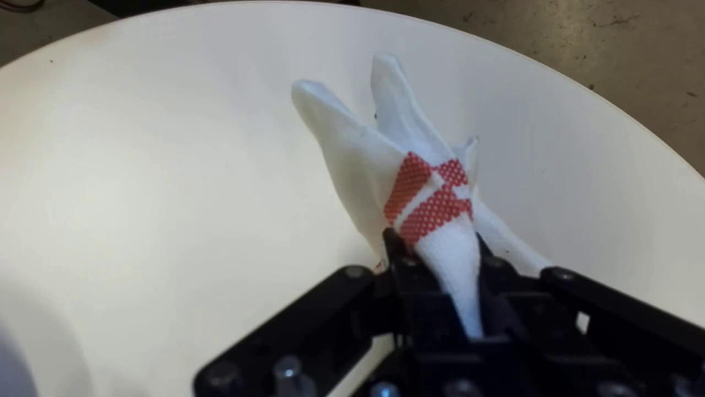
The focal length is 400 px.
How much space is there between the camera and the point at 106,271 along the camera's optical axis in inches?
12.66

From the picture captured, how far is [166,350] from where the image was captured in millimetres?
328

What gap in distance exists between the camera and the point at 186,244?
31.5cm

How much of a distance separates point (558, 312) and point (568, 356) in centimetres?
1.7

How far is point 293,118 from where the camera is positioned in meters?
0.30

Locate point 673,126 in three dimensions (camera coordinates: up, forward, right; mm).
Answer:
(183, 1021, 808)

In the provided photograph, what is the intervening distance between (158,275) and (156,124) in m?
0.12

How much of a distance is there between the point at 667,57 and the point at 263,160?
1.14m

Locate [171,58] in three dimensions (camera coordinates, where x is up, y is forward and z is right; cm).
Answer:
(10.4, 29.9, -13.4)

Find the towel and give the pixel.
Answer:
[353,149]

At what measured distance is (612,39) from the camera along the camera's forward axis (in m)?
1.01

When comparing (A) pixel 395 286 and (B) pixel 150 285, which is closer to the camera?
(A) pixel 395 286

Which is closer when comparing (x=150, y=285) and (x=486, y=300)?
(x=486, y=300)

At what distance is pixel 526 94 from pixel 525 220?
9.1cm

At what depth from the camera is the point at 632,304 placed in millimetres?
110

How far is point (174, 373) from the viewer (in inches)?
12.97

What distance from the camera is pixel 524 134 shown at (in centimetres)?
29.0

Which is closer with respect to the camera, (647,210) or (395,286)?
(395,286)
